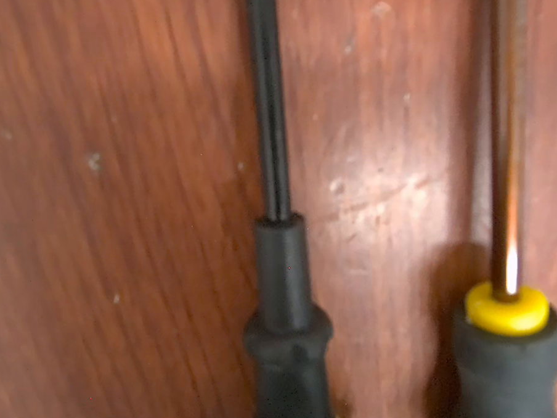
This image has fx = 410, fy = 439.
the spot at (x=327, y=186) distance to camera - 7.6 cm
the spot at (x=131, y=345) camera distance - 8.4 cm
farther from lens, the spot at (x=372, y=61) or the spot at (x=430, y=380) - The spot at (x=430, y=380)
the spot at (x=163, y=320) observed depth - 8.3 cm
depth of the spot at (x=14, y=359) - 8.2 cm
